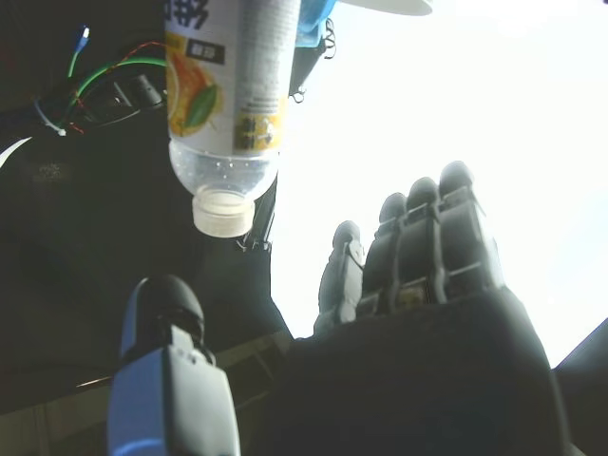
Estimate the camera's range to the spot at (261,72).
131 mm
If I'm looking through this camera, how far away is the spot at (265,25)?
121 mm
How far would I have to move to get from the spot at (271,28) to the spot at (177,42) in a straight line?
40 mm
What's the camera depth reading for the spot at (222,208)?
173 mm
